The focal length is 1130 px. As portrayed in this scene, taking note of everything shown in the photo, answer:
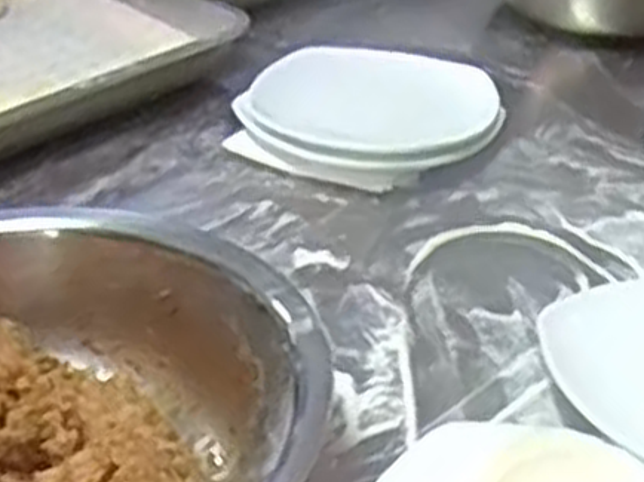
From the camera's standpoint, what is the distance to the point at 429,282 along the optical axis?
0.71 metres

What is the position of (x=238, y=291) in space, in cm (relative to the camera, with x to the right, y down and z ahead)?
(-4.1, 2.5, 56.5)

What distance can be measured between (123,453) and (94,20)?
0.66 metres

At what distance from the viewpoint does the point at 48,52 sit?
1.01m

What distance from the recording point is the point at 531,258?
0.73m

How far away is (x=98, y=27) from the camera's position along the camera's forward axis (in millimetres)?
1039

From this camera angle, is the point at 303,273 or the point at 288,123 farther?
the point at 288,123

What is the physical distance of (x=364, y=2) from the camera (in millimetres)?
1113

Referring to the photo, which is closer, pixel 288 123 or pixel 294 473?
pixel 294 473

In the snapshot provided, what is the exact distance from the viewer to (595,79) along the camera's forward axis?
39.83 inches

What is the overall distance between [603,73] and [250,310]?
0.56 m

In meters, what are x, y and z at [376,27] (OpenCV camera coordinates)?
(0.052, -0.206, 1.093)

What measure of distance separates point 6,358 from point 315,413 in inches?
5.46

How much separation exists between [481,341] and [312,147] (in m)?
0.26

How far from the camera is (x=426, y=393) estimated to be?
613 millimetres

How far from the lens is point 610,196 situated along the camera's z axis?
0.80 metres

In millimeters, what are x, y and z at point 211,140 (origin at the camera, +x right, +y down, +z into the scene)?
(-82, -75, 850)

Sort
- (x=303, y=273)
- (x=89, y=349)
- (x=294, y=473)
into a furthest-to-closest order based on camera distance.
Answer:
(x=303, y=273)
(x=89, y=349)
(x=294, y=473)

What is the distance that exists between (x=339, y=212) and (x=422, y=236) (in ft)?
0.21

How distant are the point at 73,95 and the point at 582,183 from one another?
0.37 meters

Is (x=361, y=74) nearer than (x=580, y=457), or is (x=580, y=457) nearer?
(x=580, y=457)

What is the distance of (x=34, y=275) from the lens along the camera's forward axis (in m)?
0.66

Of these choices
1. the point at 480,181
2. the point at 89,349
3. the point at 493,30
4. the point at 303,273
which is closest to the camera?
the point at 89,349
